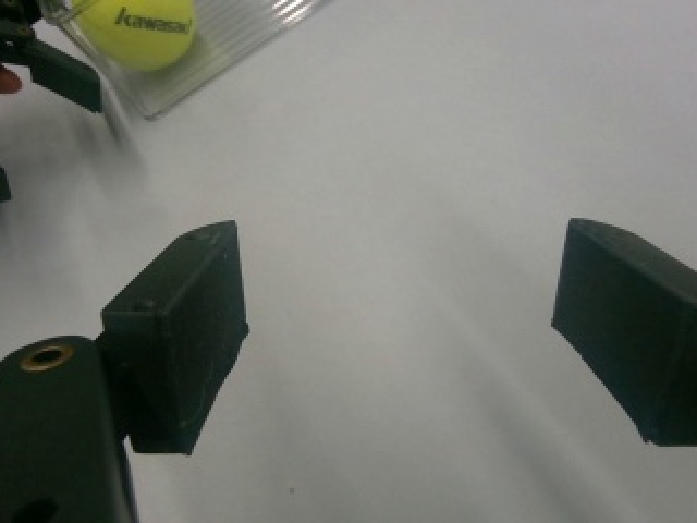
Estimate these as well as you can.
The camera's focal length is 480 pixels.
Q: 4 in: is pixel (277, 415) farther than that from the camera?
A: Yes.
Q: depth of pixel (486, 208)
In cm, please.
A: Depth: 19.7 cm.
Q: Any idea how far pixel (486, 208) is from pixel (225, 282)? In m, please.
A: About 0.137 m.
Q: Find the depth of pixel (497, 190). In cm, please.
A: Roughly 20.0 cm from the viewpoint.
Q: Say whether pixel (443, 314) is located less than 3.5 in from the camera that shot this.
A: No.
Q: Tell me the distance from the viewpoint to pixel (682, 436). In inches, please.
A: I'd say 2.8 in.
